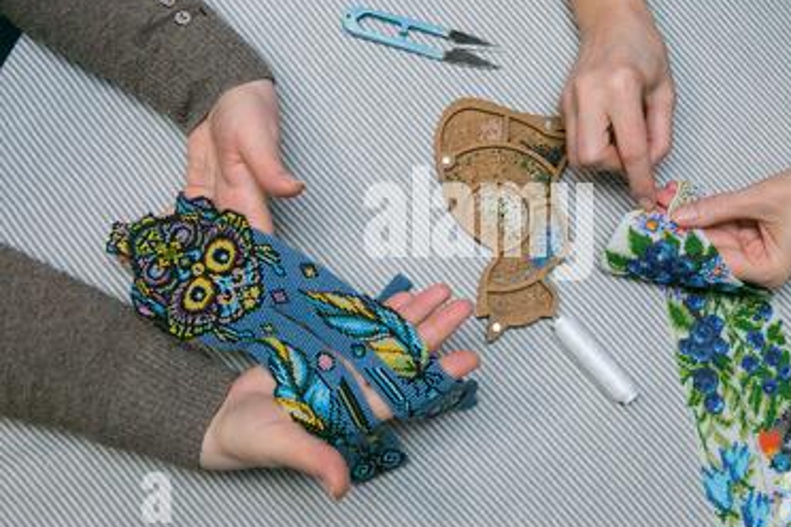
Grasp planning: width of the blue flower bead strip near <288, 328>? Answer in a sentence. The span of the blue flower bead strip near <288, 328> from edge to edge is 7.1 cm.
